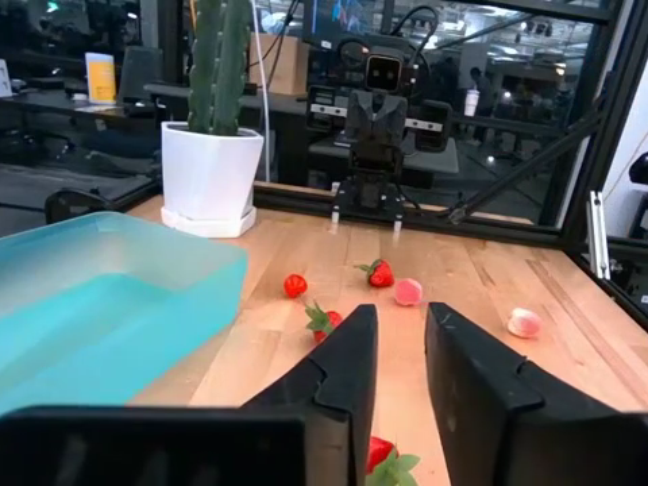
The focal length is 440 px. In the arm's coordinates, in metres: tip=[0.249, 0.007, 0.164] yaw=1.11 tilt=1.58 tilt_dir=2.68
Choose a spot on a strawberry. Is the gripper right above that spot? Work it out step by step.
Strawberry: pixel (378, 270)
Going straight down, the gripper lands: below the image
Offset right in the image ≈ 0.029 m
Offset up in the image ≈ 0.397 m
Image right, in the arm's axes = (cos(yaw), sin(yaw)) = (cos(1.11), sin(1.11)) = (0.445, 0.896)
Image up, in the arm's axes = (-sin(yaw), cos(yaw)) = (-0.896, 0.445)
Move = offset right × image right + offset up × image up = 0.029 × (0.445, 0.896) + 0.397 × (-0.896, 0.445) = (-0.343, 0.203) m
New position = tip + move = (0.249, 0.007) + (-0.343, 0.203) = (-0.094, 0.210) m
Distance to move = √((-0.343)² + 0.203²) = 0.399 m
Lined up (within 0.02 m)? 0.399 ≥ 0.02, so no
